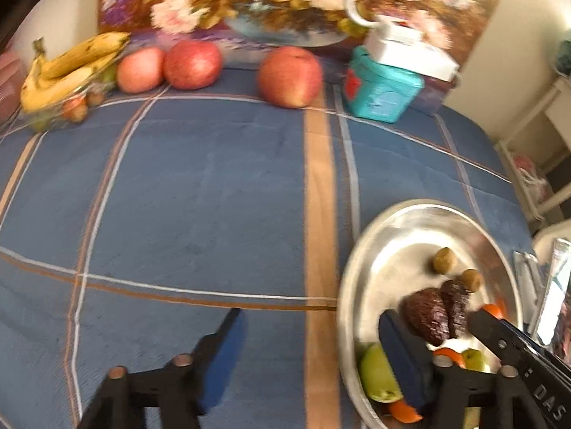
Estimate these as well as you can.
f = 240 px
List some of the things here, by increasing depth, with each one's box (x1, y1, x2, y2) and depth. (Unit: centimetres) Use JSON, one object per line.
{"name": "green apple", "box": [359, 343, 403, 403], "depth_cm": 13.2}
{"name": "small orange fruit", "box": [389, 400, 422, 423], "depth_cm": 13.5}
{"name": "green apple", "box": [461, 348, 486, 372], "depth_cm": 16.0}
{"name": "dark brown dried date", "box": [400, 287, 449, 346], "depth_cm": 17.4}
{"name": "dark brown dried date", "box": [440, 280, 469, 338], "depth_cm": 18.0}
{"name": "red apple", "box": [164, 40, 223, 90], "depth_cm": 19.6}
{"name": "brown nut", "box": [458, 269, 484, 293], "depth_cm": 20.6}
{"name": "brown nut", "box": [432, 247, 457, 274], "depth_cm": 20.7}
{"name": "red apple", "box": [258, 46, 323, 108], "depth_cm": 21.0}
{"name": "teal plastic container", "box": [343, 46, 424, 123], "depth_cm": 23.7}

